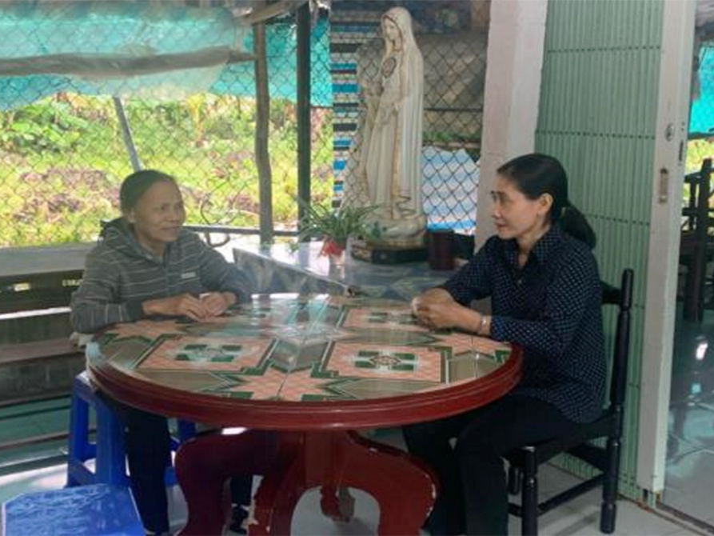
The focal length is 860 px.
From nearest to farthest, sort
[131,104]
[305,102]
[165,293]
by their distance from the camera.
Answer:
[165,293]
[305,102]
[131,104]

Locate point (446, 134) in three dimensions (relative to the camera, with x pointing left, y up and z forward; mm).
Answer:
(-428, 640, 4117)

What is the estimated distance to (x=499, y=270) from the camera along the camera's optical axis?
260 centimetres

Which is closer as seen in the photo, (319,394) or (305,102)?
(319,394)

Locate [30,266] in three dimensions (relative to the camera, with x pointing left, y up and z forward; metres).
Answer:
(1.54, 0.01, 4.05)

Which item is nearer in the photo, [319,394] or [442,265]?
[319,394]

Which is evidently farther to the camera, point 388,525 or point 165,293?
point 165,293

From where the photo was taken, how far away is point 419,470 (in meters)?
2.26

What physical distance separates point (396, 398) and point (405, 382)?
0.34 ft

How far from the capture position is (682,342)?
4915mm

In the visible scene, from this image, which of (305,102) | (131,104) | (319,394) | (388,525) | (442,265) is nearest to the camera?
(319,394)

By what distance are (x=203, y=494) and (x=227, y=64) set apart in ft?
7.86

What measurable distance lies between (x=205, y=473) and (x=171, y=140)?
14.2 feet

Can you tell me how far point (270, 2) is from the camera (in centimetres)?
415

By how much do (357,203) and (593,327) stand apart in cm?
154

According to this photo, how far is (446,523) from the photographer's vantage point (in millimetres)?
2573

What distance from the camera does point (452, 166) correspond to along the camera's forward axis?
4259 millimetres

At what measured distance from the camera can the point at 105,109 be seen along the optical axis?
6.43 metres

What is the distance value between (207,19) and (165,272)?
5.88 ft

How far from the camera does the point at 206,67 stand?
4105 millimetres

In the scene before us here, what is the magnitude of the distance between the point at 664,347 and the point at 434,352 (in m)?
0.98

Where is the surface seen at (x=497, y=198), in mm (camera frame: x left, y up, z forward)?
(-401, 199, 2460)

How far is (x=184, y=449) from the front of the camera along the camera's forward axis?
2466 millimetres
